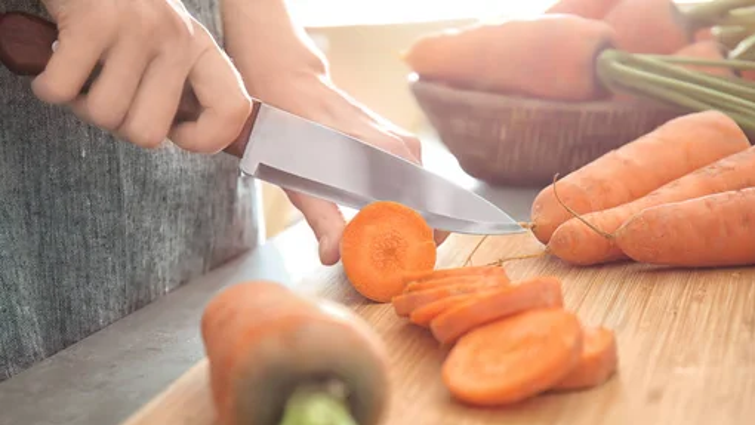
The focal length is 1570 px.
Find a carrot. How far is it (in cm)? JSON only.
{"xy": [677, 190], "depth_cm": 77.2}
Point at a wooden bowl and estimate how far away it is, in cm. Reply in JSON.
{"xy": [555, 132], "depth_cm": 90.7}
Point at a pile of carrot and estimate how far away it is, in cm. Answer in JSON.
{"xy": [698, 203], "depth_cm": 73.9}
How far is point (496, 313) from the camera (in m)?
0.616
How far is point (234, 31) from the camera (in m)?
0.802
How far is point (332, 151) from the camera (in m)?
0.705
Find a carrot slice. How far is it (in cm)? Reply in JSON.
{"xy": [514, 357], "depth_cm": 58.8}
